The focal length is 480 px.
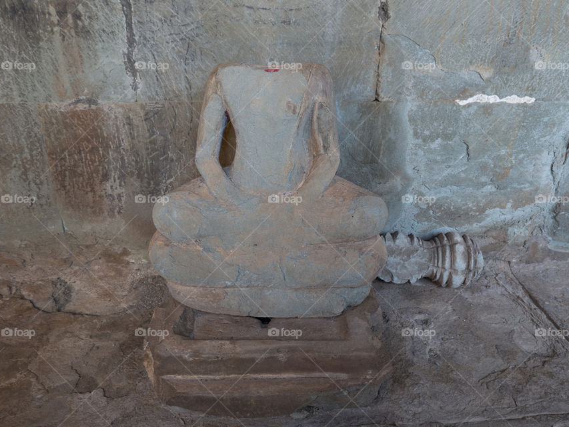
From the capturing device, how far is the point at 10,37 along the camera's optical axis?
3026mm

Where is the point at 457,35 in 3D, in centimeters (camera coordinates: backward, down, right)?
(-316, -116, 112)

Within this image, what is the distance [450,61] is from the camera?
3225mm

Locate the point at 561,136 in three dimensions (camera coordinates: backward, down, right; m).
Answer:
(-3.48, -0.55, 1.98)

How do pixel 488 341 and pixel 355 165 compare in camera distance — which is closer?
pixel 488 341

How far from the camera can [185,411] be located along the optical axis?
90.4 inches

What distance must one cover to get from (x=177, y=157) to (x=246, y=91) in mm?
1001

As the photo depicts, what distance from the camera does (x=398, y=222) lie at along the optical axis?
12.0 ft

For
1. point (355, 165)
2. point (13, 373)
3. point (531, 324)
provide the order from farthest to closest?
point (355, 165)
point (531, 324)
point (13, 373)

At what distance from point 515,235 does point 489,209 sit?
0.98 feet

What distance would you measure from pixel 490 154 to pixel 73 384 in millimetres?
3069

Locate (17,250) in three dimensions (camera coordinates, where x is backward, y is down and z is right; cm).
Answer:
(-352, 28, -199)

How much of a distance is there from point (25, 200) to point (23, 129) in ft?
1.76

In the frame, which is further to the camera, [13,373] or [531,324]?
[531,324]

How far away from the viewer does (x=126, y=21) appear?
305 centimetres

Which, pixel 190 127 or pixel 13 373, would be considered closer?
pixel 13 373

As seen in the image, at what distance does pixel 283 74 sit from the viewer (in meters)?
2.69

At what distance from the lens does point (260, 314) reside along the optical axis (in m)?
2.63

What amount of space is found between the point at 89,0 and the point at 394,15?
6.36ft

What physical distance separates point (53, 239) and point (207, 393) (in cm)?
202

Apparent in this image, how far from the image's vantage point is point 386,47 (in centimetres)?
321

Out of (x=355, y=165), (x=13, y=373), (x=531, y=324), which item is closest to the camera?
(x=13, y=373)

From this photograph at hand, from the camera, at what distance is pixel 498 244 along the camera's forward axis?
3.70 m
